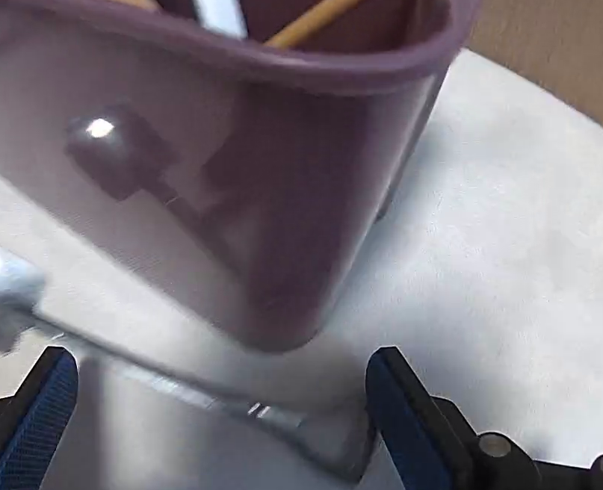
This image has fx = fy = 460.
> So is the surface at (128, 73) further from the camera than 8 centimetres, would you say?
No
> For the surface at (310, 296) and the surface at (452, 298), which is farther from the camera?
surface at (452, 298)
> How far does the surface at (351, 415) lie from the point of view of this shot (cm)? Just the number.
12.7
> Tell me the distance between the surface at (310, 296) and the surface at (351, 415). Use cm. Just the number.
4.7
